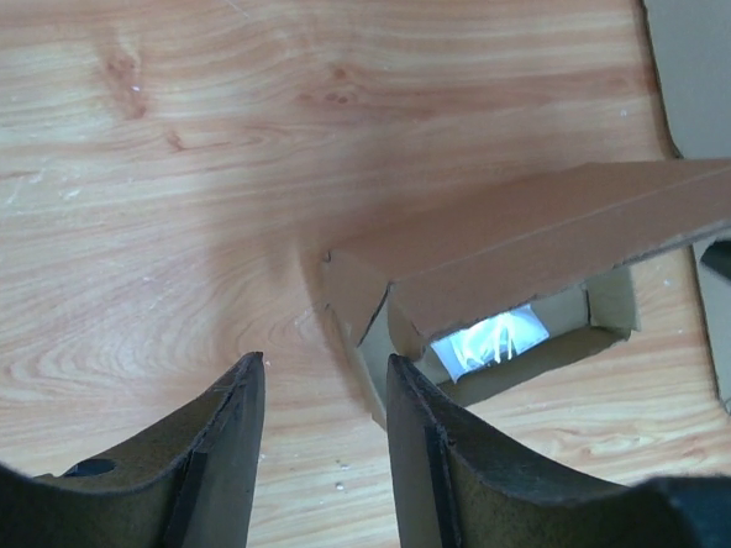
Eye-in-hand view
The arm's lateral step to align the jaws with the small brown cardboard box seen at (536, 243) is 6 centimeters to the right.
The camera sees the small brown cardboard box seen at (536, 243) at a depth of 15 centimeters.
